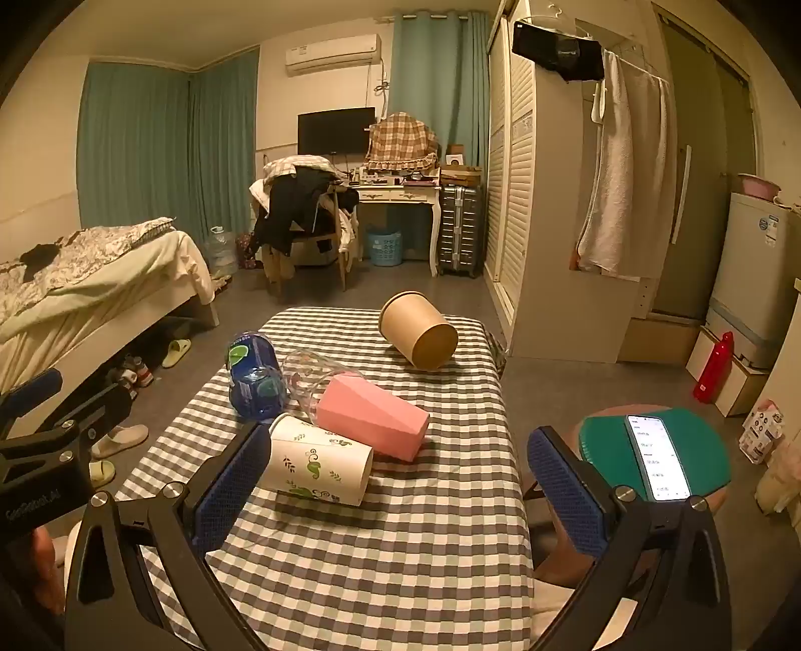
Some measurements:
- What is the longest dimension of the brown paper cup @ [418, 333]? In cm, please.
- approximately 11.9 cm
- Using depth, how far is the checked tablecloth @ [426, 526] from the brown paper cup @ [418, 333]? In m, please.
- approximately 0.233 m
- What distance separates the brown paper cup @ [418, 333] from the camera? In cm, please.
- approximately 38.9 cm
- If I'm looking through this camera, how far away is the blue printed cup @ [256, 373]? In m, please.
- approximately 0.305 m
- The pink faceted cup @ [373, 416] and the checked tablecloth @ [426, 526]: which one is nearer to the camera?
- the checked tablecloth
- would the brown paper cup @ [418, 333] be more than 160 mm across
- nope
